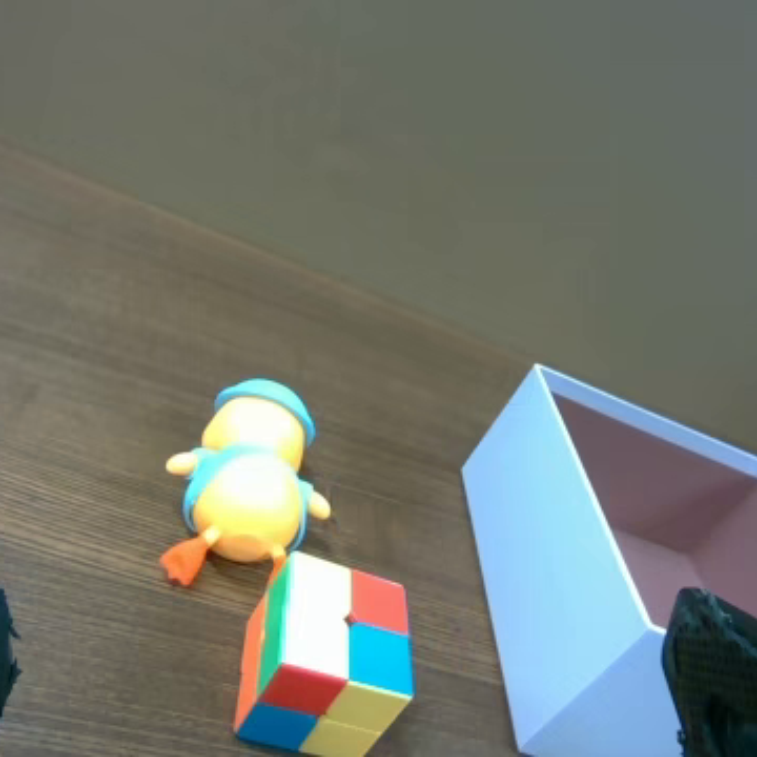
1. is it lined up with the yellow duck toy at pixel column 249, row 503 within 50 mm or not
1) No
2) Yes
1
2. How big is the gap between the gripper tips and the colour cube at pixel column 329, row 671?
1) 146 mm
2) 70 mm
1
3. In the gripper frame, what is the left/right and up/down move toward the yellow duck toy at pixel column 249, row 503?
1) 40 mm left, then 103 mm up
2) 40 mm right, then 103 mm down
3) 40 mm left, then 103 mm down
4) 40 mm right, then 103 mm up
3
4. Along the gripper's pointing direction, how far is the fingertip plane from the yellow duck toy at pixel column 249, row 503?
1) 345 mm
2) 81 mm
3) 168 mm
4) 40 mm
3
